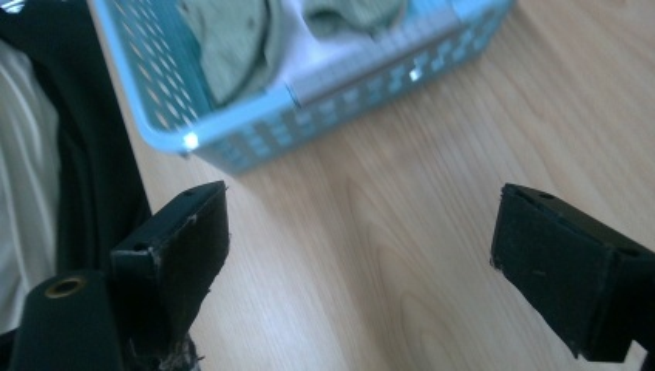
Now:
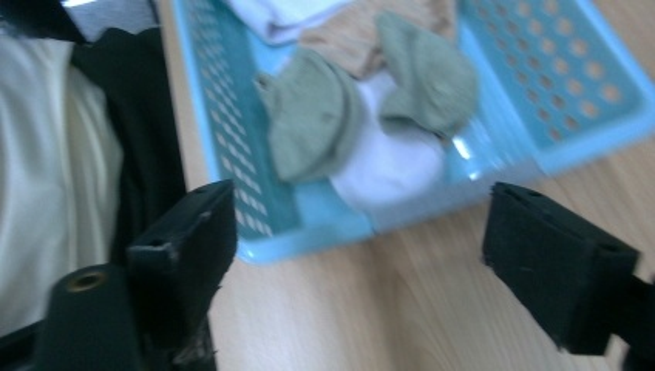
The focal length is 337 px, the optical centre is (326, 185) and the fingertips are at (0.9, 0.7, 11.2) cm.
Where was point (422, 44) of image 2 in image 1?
out of view
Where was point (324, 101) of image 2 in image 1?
[245, 6]
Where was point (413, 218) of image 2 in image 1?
[333, 80]
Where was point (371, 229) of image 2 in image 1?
[292, 100]
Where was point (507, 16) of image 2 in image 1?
out of view
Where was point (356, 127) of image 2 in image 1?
[282, 28]
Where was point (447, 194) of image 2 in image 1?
[364, 50]
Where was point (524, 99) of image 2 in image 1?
out of view
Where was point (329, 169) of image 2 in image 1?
[263, 79]
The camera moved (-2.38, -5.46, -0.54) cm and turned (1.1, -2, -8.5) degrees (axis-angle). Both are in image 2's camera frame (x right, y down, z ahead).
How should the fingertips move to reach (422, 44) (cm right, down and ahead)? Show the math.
In image 1: out of view, so can't triangulate
Depth: about 22.8 cm
Right of the camera = (x - centre x) * depth / focal length = (422 - 326) * 22.8 / 337 = 6.5 cm
Down from the camera = (y - centre y) * depth / focal length = (44 - 185) * 22.8 / 337 = -9.5 cm
Offset = (right, down, depth) - fingertips = (6.5, -9.5, 22.8) - (0.9, 0.7, 11.2) = (5.6, -10.2, 11.6) cm
Would the fingertips close on that exact spot? no
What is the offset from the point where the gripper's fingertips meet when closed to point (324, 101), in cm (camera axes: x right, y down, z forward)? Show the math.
In image 1: (245, 6)
Lens distortion: small
Corrected for the turn = (245, 6) rotated by (-1.1, 2, 8.5) degrees = (284, 6)
Disparity in y = 6 - 101 = -95 px
Pixels from centre = 6 - 185 = -179 px
Depth = (focal length * move down - pixels from centre * move ahead) / disparity = (337 * (-5.46) - (-179) * (-0.54)) / (-95) = (-1840.02 - 96.66) / (-95) = -1936.68 / (-95) = 20.4 cm
Right of the camera = (x - centre x) * depth / focal length = (324 - 326) * 20.4 / 337 = -0.1 cm
Down from the camera = (y - centre y) * depth / focal length = (101 - 185) * 20.4 / 337 = -5.1 cm
Offset = (right, down, depth) - fingertips = (-0.1, -5.1, 20.4) - (0.9, 0.7, 11.2) = (-1.0, -5.8, 9.2) cm
Would the fingertips close on that exact spot? no
